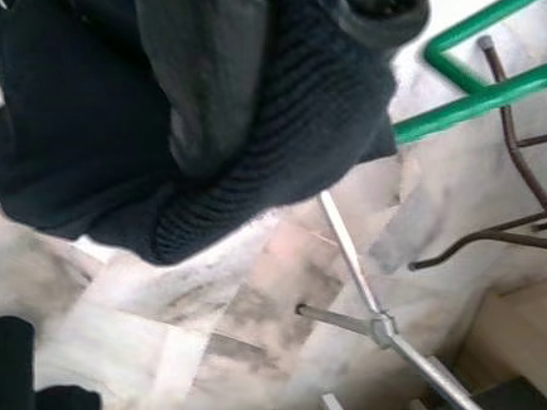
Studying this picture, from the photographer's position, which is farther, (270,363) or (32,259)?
(270,363)

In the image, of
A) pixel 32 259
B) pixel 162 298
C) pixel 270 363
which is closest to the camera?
pixel 32 259

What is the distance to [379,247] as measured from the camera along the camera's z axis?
1.25 m

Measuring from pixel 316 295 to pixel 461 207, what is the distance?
43.7cm

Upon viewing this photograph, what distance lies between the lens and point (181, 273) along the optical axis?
3.339ft

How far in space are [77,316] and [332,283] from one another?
1.969 ft

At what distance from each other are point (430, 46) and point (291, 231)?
77.3 cm

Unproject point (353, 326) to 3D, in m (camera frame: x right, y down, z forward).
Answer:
(0.160, 0.247, 1.039)

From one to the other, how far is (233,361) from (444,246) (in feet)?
2.07

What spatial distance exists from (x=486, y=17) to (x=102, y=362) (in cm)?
97.6

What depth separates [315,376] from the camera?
143.1 centimetres

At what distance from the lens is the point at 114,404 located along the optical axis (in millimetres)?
1133

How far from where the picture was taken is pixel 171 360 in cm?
114.0

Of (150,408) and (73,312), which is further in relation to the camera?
(150,408)

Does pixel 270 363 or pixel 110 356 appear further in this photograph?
pixel 270 363

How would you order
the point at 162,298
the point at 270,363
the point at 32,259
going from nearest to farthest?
the point at 32,259 < the point at 162,298 < the point at 270,363

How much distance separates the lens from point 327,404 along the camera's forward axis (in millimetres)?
1460

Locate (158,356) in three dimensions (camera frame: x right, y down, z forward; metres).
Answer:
(-0.258, 0.340, 1.116)

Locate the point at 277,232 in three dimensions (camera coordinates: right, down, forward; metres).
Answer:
(0.007, 0.059, 1.076)

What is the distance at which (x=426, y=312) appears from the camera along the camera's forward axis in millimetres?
1509

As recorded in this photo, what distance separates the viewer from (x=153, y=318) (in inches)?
41.30

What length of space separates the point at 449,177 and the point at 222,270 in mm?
587

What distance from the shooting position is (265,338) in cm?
124.7
